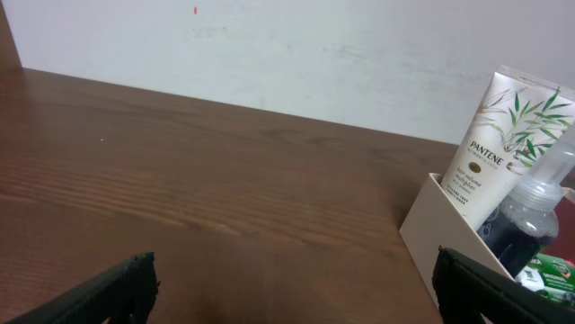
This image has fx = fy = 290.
Q1. Move the jaws to point at the tube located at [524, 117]: how far each way?
[A] left by 0.191 m, up by 0.002 m
[B] right by 0.191 m, up by 0.002 m
A1. B

Q2. i need the depth for the tube
[A] 0.467 m
[B] 0.234 m
A2. B

